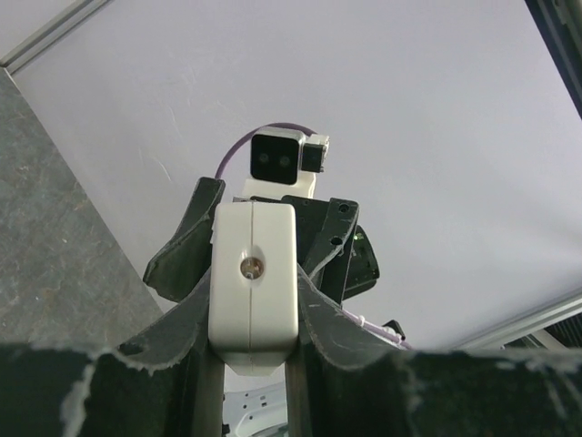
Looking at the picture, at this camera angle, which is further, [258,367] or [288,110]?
[288,110]

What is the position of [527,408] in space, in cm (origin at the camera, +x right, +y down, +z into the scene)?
(1.9, 1.5, 3.3)

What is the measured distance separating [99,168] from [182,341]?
86.9 cm

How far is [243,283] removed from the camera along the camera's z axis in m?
0.089

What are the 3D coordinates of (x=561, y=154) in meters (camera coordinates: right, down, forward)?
(0.523, -0.125, 0.802)

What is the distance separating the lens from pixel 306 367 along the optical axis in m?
0.081

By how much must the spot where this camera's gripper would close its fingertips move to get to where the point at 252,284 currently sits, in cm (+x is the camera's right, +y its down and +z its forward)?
(0.5, -0.4, -5.9)

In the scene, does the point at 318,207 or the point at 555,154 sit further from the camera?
the point at 555,154

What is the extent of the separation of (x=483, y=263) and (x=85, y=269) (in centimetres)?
79.6

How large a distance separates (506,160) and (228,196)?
1.854 ft

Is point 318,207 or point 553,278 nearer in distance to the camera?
point 318,207

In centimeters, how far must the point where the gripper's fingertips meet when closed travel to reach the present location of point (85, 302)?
61.6

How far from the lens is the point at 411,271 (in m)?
0.864

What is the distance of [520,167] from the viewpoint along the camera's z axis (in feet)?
2.658

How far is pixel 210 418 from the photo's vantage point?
0.096 metres

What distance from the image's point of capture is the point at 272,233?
0.314 ft

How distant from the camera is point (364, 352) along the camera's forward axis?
0.071 metres

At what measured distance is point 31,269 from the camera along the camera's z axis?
57.3 cm

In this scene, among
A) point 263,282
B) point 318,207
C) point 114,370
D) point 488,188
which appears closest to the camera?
point 114,370

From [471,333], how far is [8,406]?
98.3 centimetres

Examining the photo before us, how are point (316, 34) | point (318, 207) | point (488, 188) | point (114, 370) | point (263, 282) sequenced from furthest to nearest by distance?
point (488, 188) > point (316, 34) > point (318, 207) > point (263, 282) > point (114, 370)

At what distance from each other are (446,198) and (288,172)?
1.948 ft

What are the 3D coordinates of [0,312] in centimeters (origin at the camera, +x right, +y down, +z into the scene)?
(-38.9, 12.6, 49.1)

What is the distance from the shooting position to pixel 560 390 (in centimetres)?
3.4

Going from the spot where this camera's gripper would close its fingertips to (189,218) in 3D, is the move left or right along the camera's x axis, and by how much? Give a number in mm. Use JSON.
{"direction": "left", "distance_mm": 60}

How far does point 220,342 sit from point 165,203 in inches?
31.64

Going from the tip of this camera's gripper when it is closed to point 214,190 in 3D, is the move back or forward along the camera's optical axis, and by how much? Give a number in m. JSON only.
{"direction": "forward", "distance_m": 0.156}
